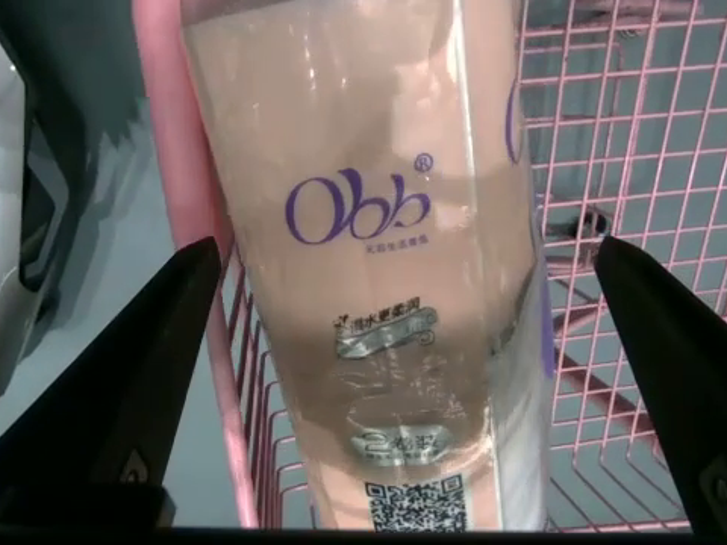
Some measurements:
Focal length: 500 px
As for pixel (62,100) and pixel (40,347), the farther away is pixel (40,347).
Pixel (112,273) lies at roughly five hundred seventy-one millimetres from the camera.
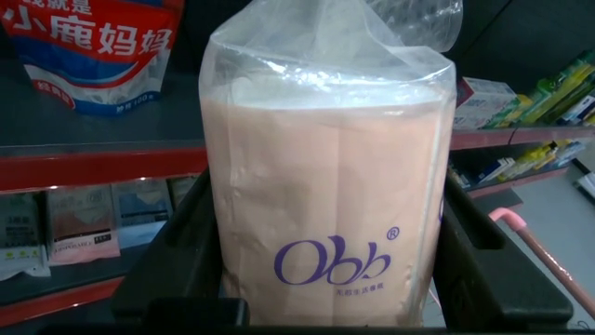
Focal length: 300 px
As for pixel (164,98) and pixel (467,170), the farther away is pixel (467,170).
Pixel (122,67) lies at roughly three hundred ten millimetres from the camera.
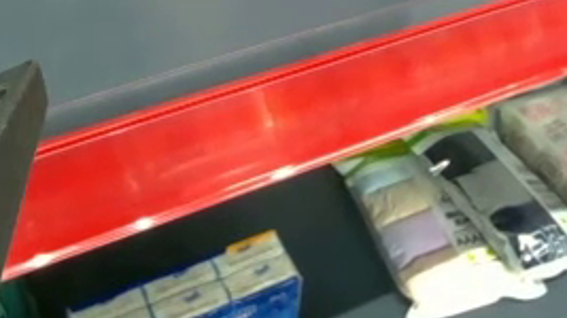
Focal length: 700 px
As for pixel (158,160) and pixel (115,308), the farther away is pixel (115,308).
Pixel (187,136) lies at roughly two hundred forty-eight millimetres from the camera.
